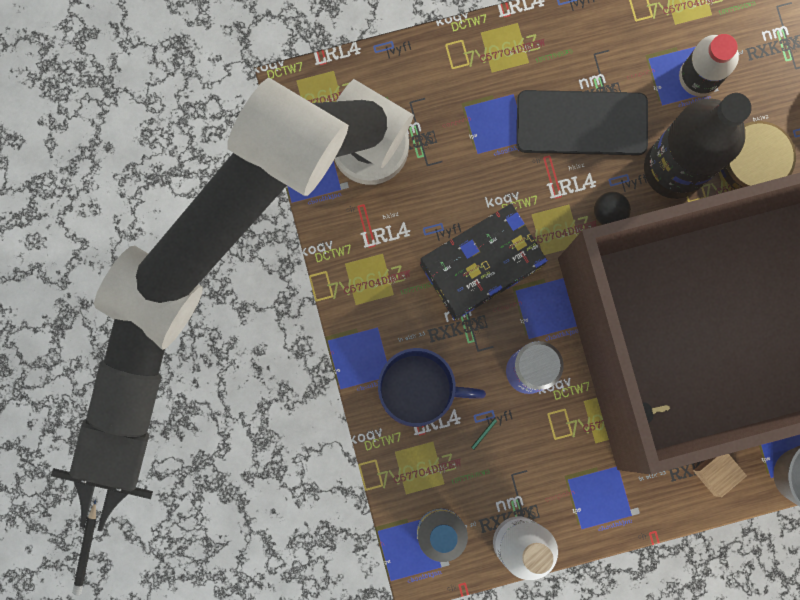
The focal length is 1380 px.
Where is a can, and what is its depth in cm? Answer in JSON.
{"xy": [534, 367], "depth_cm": 150.3}
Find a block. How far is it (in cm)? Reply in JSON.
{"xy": [720, 474], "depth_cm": 158.7}
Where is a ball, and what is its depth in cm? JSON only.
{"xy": [611, 208], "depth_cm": 161.4}
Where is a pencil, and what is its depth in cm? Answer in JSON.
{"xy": [85, 551], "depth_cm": 135.0}
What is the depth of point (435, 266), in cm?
158.5
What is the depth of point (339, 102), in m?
1.36
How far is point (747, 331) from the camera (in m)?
1.64
